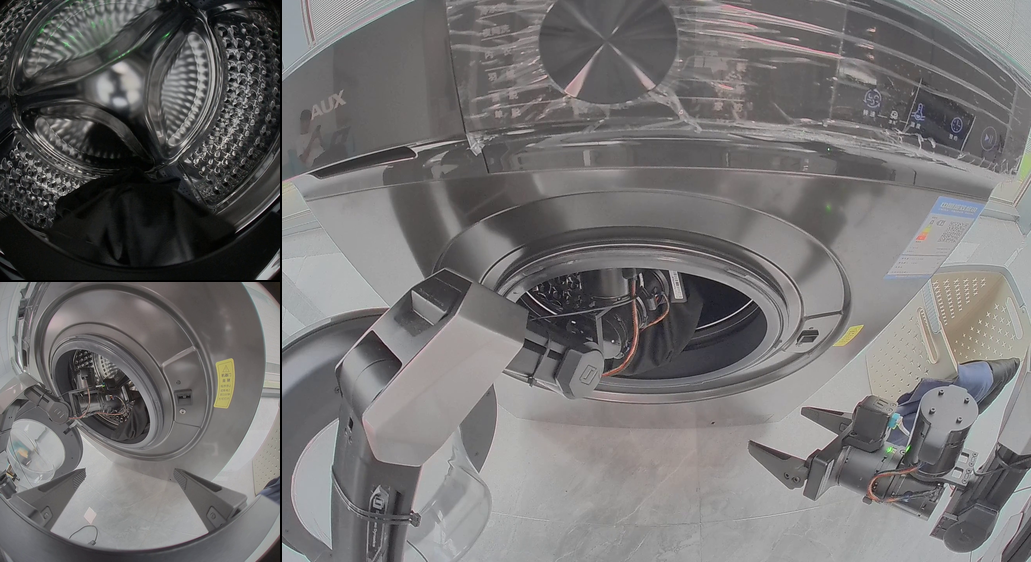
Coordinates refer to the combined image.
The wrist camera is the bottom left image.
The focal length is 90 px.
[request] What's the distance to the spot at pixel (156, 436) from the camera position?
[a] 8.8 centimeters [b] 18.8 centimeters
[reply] [b]
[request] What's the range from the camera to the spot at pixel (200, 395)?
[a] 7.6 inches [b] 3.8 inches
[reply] [b]
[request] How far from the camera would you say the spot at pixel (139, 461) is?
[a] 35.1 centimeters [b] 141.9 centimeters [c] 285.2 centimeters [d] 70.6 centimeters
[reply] [a]
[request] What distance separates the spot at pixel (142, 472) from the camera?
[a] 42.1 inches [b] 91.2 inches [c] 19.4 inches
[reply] [c]
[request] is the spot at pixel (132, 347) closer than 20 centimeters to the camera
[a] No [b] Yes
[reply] [b]
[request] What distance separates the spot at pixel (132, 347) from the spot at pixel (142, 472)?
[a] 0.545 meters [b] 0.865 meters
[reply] [a]
